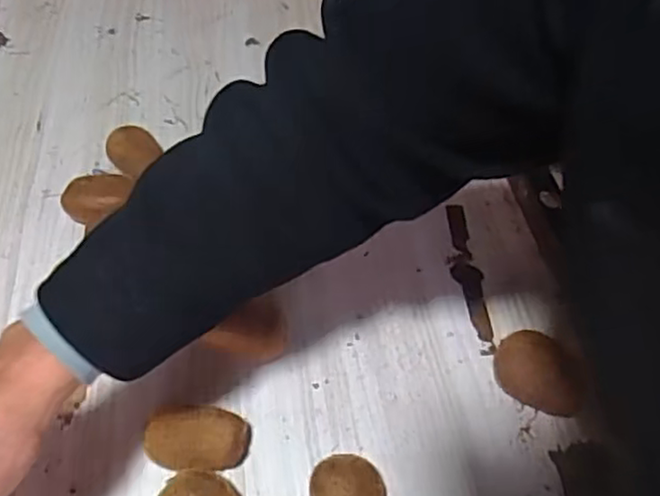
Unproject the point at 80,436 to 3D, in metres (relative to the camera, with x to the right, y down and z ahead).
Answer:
(-0.185, 0.140, 0.473)

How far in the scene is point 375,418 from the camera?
52.8 centimetres

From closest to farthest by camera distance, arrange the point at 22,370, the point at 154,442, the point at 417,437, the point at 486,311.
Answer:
the point at 22,370
the point at 154,442
the point at 417,437
the point at 486,311

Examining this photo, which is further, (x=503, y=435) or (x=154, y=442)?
(x=503, y=435)

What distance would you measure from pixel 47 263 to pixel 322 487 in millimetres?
315

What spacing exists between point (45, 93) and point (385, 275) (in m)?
0.43

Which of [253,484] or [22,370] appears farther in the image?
[253,484]

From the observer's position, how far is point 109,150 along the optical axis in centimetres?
64.3

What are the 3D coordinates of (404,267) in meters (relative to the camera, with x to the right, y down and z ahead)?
(0.068, 0.019, 0.633)

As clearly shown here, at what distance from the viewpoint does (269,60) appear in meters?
0.38

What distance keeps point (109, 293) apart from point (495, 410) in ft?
1.11

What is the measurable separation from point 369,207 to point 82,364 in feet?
0.58

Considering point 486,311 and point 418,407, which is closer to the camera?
point 418,407

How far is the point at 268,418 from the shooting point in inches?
20.19

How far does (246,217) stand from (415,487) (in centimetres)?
26.4

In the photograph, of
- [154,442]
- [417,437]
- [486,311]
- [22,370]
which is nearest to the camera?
[22,370]

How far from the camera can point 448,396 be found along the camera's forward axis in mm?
548

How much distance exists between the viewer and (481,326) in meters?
0.60

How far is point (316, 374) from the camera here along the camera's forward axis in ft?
1.78

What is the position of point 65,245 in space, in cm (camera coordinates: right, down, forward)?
(-24.7, -0.3, 59.5)

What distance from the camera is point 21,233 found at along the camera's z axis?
588 mm

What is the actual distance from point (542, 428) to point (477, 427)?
51 mm

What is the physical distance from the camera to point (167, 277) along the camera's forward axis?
0.34 m
